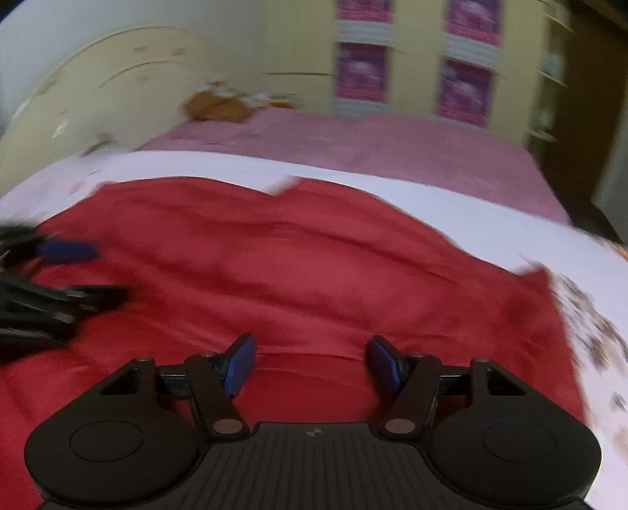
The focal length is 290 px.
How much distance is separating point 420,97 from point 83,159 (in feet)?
6.565

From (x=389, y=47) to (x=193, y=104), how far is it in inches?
51.99

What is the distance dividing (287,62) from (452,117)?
1264 millimetres

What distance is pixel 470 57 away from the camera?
4.419ft

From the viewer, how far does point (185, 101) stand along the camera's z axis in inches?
49.86

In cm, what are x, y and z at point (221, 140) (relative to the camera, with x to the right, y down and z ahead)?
(-42.5, -59.1, 118.7)

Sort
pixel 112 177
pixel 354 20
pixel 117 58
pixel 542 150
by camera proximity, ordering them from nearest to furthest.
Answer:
pixel 112 177 → pixel 117 58 → pixel 354 20 → pixel 542 150

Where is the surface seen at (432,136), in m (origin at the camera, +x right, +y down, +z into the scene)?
(0.570, -0.660, 1.247)

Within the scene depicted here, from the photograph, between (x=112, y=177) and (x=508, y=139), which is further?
(x=508, y=139)

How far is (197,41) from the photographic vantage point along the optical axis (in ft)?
3.726

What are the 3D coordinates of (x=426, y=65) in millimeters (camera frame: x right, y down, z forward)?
(746, -1384, 1516)

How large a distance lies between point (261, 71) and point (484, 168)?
172.5 centimetres

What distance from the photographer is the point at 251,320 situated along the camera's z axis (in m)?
0.135

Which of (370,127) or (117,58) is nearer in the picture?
(117,58)

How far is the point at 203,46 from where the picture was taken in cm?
120.0

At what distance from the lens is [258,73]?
1779 millimetres

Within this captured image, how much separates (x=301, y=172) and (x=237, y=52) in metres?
1.803

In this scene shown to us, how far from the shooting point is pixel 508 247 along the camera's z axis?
0.243 m

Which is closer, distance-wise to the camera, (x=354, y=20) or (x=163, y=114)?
(x=163, y=114)

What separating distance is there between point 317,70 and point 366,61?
0.371 meters

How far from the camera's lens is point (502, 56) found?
1236mm

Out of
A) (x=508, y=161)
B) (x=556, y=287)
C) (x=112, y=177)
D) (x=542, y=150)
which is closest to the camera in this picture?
(x=556, y=287)

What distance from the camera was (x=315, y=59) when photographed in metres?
1.726
